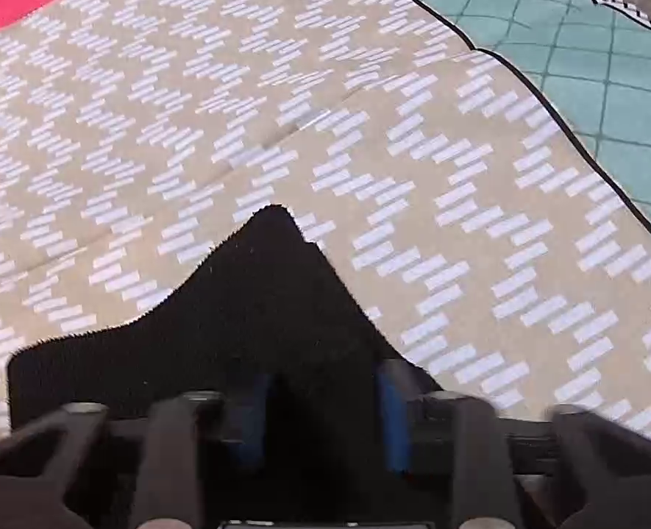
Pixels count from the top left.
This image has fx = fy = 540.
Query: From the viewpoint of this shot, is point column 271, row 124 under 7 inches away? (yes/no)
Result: No
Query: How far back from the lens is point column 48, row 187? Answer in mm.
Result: 267 millimeters
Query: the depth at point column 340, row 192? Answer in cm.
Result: 22.3 centimeters
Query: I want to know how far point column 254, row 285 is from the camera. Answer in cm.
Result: 18.3 centimeters
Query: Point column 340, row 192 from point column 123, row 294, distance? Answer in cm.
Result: 9.8 centimeters
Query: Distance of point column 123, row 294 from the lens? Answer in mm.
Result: 216 millimeters
